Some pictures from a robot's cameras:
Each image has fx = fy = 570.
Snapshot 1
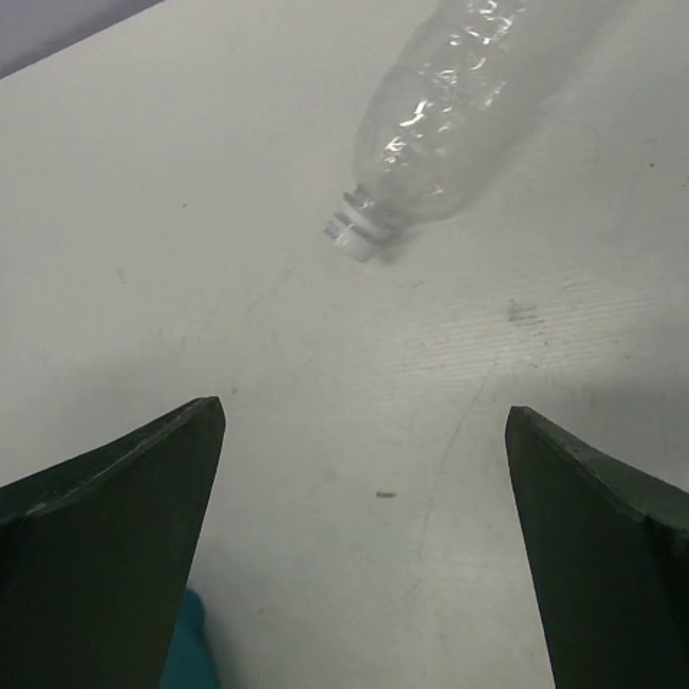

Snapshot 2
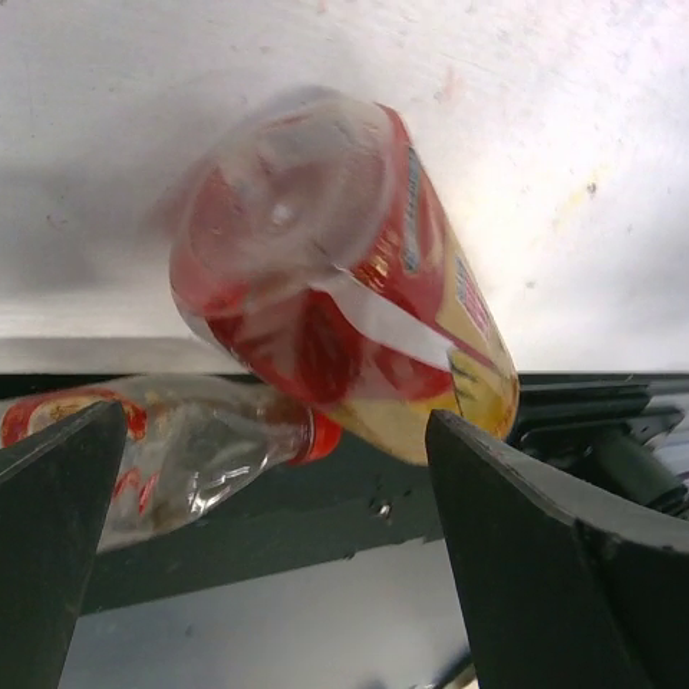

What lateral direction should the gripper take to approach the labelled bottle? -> Left
